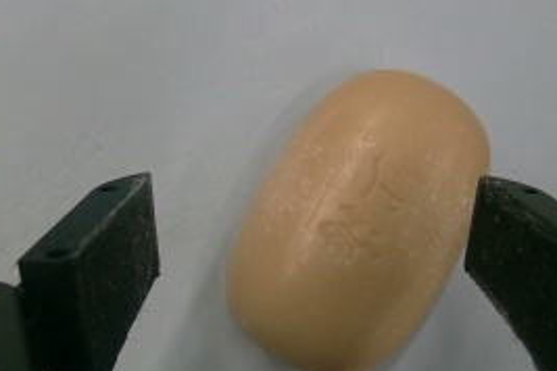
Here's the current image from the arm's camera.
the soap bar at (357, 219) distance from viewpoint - 12cm
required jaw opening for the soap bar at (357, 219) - 6cm
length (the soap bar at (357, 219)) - 9cm
